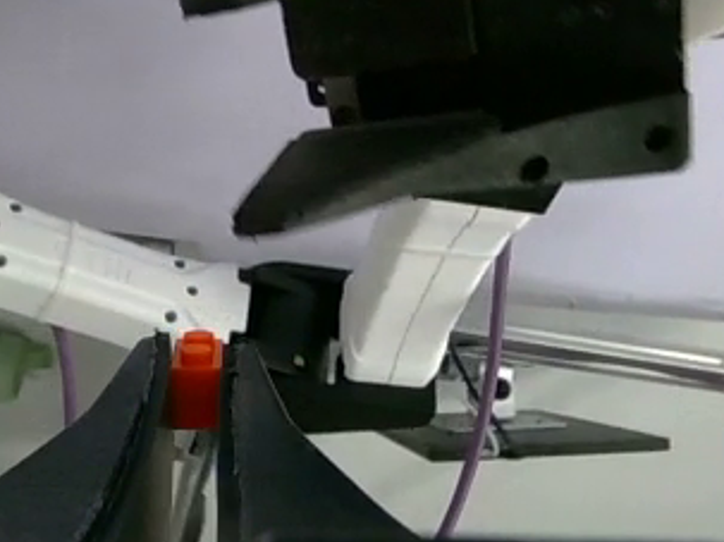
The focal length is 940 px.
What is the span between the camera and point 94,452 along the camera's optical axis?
0.093m

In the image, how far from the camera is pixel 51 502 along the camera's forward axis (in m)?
0.079

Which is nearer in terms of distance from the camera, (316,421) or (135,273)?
(135,273)

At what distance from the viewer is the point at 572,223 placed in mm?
879

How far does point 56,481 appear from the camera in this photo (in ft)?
0.278

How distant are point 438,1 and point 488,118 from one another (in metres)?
0.034

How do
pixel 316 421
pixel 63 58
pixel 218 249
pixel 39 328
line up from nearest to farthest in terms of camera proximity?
1. pixel 316 421
2. pixel 63 58
3. pixel 218 249
4. pixel 39 328

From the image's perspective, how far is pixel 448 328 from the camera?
50.9 cm

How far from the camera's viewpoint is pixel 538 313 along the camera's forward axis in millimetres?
952

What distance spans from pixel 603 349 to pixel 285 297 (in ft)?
1.605

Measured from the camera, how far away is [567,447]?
2.928 feet

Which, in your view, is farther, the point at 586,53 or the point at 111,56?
the point at 111,56

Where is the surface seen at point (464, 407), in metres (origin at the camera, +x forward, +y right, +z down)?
(0.762, 0.079, 0.107)

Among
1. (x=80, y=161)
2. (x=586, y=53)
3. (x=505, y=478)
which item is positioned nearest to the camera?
(x=586, y=53)

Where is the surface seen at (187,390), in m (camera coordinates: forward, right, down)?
(0.117, -0.022, 0.015)

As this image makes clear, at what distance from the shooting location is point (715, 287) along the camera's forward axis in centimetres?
94.1

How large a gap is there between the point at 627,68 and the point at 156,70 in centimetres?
57.7

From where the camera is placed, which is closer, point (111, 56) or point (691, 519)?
point (111, 56)

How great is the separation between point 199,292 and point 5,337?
0.575 metres

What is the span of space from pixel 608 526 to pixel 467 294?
2.599 feet

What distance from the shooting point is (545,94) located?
0.244 metres

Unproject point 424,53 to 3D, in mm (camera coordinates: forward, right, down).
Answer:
(245, 16, -57)
